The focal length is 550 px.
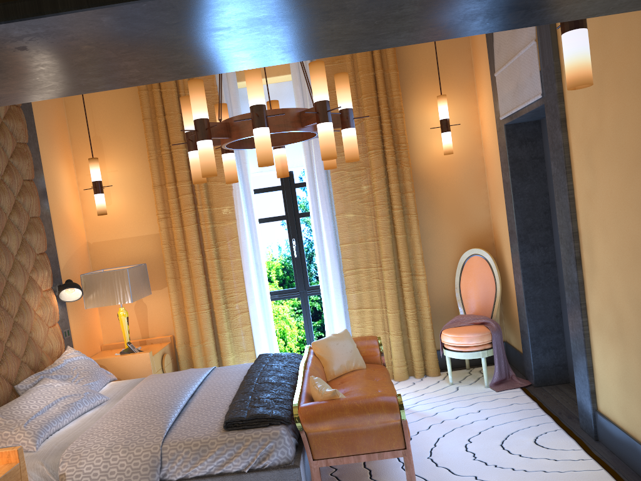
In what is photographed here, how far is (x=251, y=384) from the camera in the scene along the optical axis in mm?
3641

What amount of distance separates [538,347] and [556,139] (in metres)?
1.86

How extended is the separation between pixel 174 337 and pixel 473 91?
3.72 m

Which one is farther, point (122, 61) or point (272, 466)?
point (272, 466)

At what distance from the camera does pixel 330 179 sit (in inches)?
207

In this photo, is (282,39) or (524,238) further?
(524,238)

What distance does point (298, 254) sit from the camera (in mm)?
5598

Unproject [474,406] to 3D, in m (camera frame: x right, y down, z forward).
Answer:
(1.20, 1.20, 4.32)

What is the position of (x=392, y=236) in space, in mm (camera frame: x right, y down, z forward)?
(676, -147, 5192)

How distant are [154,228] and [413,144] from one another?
2615mm

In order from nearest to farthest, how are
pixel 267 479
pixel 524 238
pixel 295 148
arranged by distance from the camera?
pixel 267 479
pixel 524 238
pixel 295 148

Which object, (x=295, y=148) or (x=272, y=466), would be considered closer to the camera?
(x=272, y=466)

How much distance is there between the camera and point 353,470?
3553 millimetres

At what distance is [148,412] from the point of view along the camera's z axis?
3.41 meters

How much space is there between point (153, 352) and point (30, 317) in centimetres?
117

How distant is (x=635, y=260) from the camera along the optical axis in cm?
281

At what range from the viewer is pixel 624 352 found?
3.05 m

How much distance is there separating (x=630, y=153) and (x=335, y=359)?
247 centimetres

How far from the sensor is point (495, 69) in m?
4.43

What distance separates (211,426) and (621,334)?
2.34 m

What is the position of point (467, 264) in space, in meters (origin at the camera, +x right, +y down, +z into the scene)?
(1.38, 0.12, 5.18)

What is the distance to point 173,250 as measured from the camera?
5253mm

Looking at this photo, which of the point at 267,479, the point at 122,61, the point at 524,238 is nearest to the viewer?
the point at 122,61
